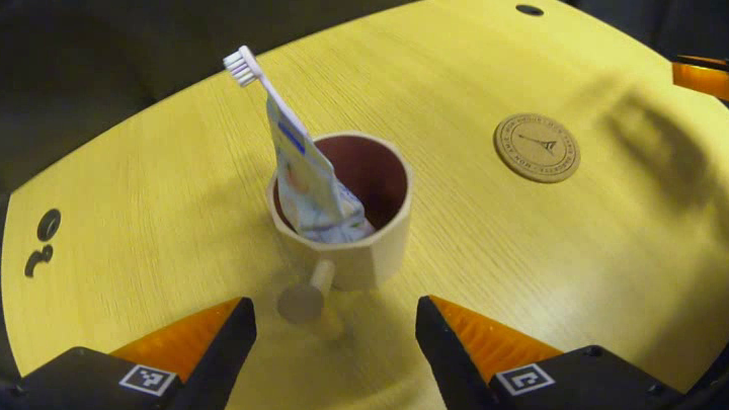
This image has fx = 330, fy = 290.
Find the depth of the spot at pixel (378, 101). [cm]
32.3 cm

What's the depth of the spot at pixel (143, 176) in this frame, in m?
0.287 m

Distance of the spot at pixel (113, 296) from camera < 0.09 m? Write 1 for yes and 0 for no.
0

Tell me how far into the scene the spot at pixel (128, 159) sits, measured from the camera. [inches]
11.9 in

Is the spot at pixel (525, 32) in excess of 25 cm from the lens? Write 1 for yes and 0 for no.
1

